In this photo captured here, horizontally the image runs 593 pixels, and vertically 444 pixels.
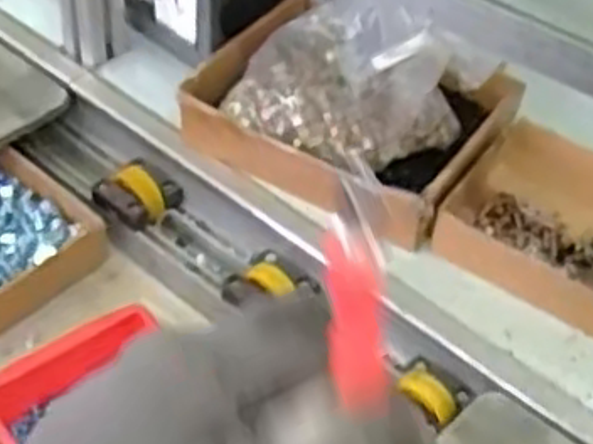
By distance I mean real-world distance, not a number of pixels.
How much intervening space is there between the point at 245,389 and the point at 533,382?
500 millimetres

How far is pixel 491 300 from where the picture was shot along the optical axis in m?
0.764

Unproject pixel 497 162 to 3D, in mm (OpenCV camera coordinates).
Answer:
(159, -47, 841)

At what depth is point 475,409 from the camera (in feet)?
2.290

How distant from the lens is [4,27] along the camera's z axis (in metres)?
0.981

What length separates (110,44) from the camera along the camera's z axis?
37.54 inches

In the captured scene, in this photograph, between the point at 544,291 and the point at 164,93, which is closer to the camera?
the point at 544,291

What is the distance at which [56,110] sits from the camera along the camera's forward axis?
90.9 cm

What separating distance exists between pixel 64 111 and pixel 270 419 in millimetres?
714

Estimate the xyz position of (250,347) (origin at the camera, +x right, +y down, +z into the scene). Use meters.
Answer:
(-0.011, 0.031, 0.265)

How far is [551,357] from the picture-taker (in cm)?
73.6

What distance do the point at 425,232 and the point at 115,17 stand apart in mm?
347

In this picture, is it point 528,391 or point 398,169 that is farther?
point 398,169

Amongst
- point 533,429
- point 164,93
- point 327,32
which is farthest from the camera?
point 164,93

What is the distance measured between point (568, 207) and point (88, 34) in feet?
1.436

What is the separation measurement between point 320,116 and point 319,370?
56.5 cm

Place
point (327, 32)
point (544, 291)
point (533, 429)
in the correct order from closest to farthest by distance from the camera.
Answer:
point (533, 429)
point (544, 291)
point (327, 32)

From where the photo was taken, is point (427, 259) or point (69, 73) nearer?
point (427, 259)

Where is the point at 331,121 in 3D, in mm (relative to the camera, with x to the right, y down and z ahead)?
(26, -75, 802)

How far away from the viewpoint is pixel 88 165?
92.0cm

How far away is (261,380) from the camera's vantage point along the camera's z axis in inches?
10.12

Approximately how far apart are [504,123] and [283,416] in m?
0.639

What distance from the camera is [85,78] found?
0.929 metres
